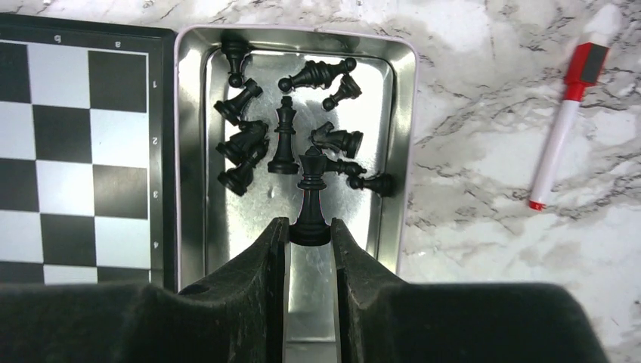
The point at (298, 332) sits 228 millimetres from the camera.
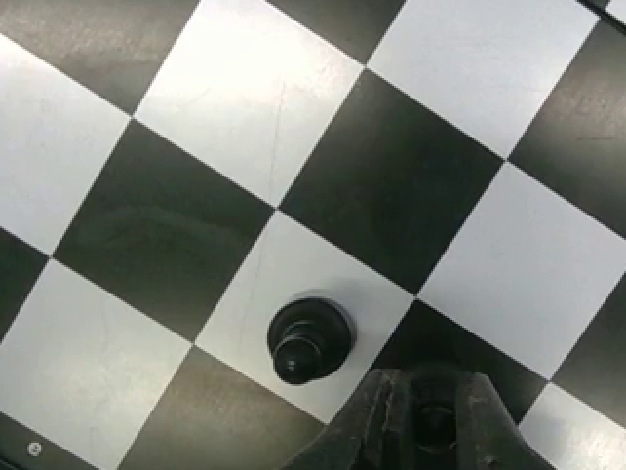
The point at (613, 318) sits 159 millimetres from the camera.
